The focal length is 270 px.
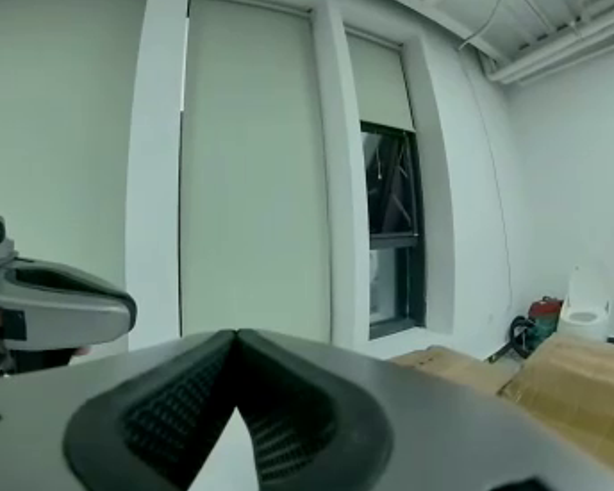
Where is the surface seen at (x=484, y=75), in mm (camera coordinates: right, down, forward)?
(1668, -1388, 1998)

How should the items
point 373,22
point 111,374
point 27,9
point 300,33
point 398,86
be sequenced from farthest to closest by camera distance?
point 398,86 → point 373,22 → point 300,33 → point 27,9 → point 111,374

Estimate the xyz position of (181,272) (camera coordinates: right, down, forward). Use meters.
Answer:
(-0.506, 0.125, 1.045)

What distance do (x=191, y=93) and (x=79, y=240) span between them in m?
0.801

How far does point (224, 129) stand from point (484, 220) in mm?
1829

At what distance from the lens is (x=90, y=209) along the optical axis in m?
0.843

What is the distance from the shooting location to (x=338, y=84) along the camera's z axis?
1237 millimetres

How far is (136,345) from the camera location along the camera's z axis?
875 millimetres

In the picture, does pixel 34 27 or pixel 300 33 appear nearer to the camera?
pixel 34 27

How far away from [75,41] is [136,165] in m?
0.726

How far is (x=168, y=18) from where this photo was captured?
79.9cm

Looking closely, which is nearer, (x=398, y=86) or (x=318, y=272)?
(x=318, y=272)

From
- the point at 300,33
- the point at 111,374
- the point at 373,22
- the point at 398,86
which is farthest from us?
the point at 398,86

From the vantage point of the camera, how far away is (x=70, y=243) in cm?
81.6

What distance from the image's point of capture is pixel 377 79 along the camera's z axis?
1.602m

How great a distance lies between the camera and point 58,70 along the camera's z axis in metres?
0.685

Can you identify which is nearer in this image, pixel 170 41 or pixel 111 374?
pixel 111 374

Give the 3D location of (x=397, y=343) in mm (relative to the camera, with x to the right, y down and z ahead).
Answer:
(546, 592, 1659)

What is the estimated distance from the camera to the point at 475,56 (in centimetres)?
195.4

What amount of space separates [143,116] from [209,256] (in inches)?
24.87

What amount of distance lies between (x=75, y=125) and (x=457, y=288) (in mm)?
2213

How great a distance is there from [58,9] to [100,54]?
38.9 cm

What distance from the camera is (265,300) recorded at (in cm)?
124.5
